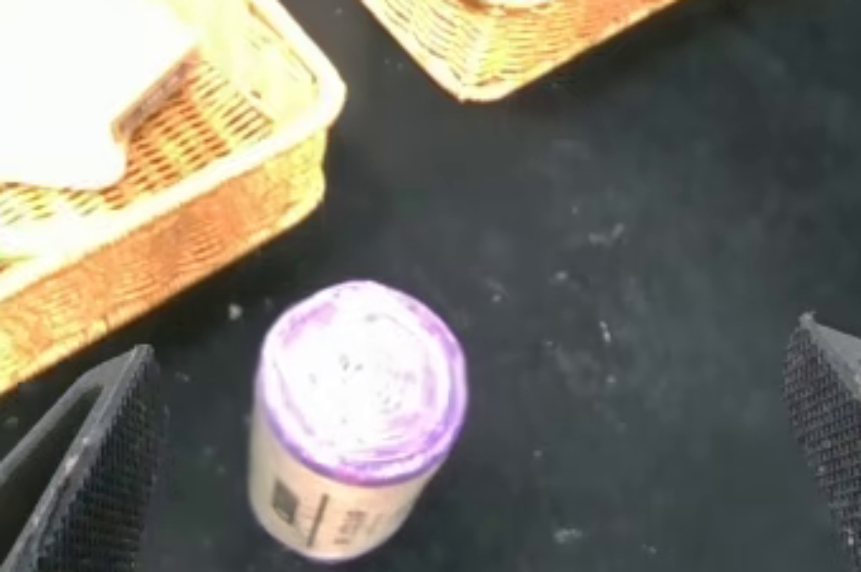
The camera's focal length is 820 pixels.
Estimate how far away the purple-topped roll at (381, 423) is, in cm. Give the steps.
Actual size ≈ 6.0 cm
Endpoints: (253, 412), (460, 431)
Apparent size = √((460 - 253)² + (431 - 412)²) = 208 px
Depth = focal length × actual size / apparent size = 820 × 6.0 / 208 = 23.7 cm
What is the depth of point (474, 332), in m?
0.383
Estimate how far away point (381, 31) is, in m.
0.453
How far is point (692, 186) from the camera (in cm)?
45.1
